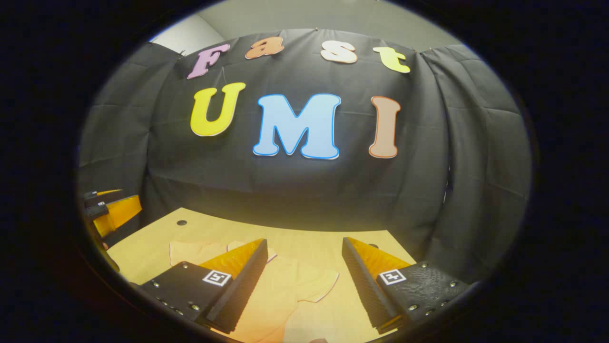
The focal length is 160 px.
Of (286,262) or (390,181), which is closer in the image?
(286,262)

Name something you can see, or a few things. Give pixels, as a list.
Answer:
- table (152, 238)
- shirt (280, 295)

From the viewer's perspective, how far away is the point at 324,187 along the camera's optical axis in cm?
60.4

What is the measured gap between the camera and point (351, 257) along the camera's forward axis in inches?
4.37

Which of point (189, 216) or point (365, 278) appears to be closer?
point (365, 278)

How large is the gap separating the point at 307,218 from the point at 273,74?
0.768 metres

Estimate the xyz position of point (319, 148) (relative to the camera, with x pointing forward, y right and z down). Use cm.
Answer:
(58.0, 5.4, -11.9)

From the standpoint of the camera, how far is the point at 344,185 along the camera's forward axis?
23.75 inches

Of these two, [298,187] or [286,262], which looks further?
[298,187]

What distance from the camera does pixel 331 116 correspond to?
1.852 feet

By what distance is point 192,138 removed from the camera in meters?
0.575

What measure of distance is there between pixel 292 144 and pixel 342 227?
464 mm

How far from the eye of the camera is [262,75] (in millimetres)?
560

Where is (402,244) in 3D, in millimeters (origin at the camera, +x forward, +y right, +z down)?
(605, 512, 410)

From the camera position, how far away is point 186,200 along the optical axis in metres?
0.610

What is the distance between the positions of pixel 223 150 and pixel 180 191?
378 millimetres

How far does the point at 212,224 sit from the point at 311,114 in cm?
68.3

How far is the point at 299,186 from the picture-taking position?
23.70 inches
